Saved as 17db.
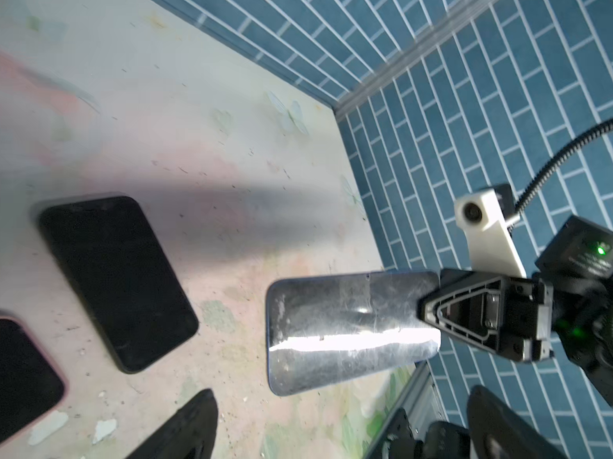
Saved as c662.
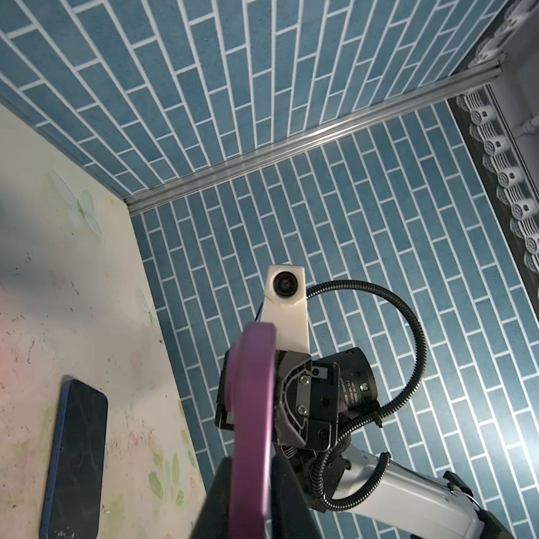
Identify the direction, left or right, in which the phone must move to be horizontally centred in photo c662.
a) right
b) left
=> a
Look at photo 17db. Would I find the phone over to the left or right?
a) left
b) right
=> a
